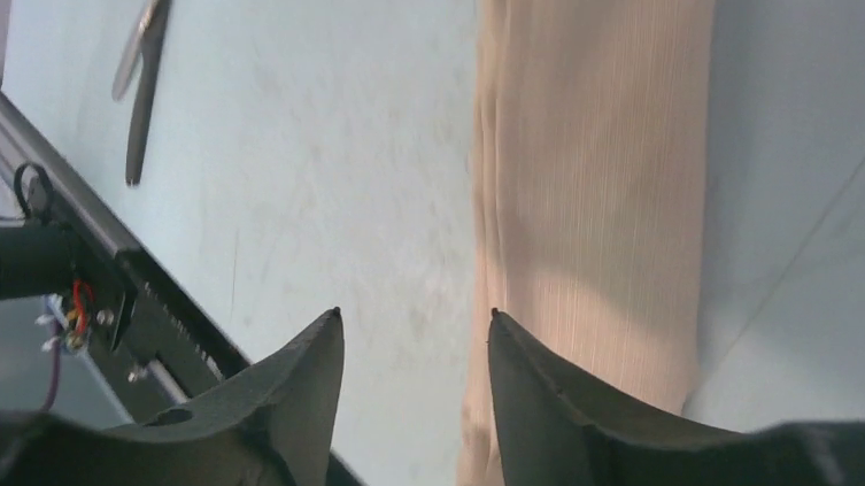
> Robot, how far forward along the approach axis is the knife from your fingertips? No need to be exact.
0.27 meters
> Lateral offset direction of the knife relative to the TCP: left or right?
left
